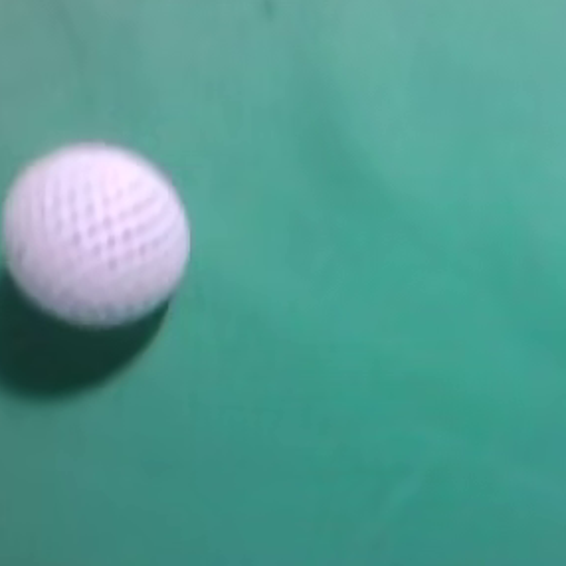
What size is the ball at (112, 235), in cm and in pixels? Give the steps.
Physical size ~ 3.8 cm
Edge pixels: (2, 235), (188, 235)
Size in the image = 188 - 2 = 186 px
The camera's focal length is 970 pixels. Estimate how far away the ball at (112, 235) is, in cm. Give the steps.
Depth = focal length * physical size / size in the image = 970 * 3.8 / 186 = 19.8 cm
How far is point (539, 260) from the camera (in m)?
0.234
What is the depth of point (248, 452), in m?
0.235
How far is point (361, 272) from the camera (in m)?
0.236
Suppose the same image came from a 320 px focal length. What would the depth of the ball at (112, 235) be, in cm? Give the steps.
Depth = focal length * physical size / size in the image = 320 * 3.8 / 186 = 6.5 cm
